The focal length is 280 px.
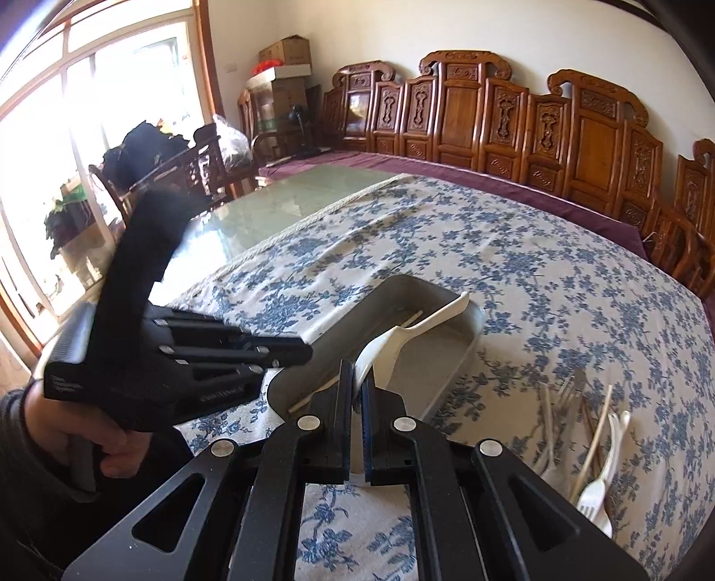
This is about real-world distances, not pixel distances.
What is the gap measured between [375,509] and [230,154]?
2.00 m

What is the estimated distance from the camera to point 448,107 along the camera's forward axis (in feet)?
3.65

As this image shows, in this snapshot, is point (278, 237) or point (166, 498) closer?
point (166, 498)

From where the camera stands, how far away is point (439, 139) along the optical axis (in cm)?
122.9

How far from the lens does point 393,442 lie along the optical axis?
75mm

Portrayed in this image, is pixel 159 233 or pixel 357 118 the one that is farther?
pixel 357 118

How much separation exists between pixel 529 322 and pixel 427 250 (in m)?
0.20

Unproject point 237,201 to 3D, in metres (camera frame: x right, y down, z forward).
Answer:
(-0.370, -0.312, 0.764)

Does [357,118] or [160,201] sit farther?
[357,118]

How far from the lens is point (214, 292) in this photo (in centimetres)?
41.4

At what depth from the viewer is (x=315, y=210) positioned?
24.30 inches

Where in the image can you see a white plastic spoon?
[402, 333]

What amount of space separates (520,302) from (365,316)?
0.22 meters

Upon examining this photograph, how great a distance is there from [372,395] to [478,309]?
0.675 feet

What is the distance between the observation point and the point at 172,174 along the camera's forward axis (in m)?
1.17

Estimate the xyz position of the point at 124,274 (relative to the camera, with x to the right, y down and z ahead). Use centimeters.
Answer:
(-9.1, -1.1, 7.9)

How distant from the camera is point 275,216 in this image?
2.043 ft

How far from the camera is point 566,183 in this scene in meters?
0.87
